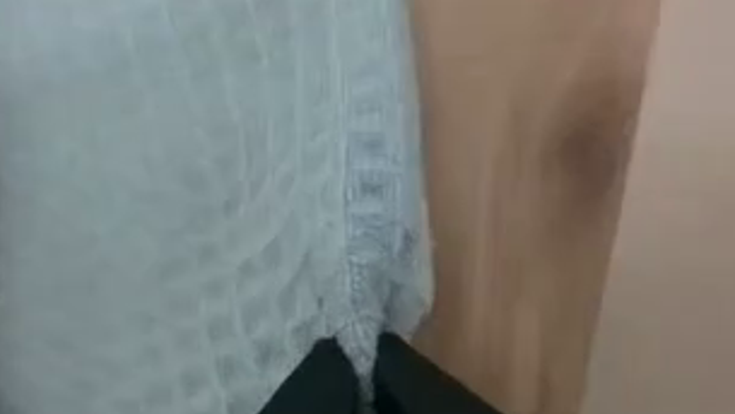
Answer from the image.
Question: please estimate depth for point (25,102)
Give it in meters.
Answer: Looks like 0.135 meters.

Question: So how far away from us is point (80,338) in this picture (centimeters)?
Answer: Roughly 13.0 centimeters from the viewpoint.

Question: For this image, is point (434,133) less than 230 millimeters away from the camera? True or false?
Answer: true

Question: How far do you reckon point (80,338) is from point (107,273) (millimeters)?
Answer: Somewhere around 12 millimeters.

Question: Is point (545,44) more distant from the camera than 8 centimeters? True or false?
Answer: true

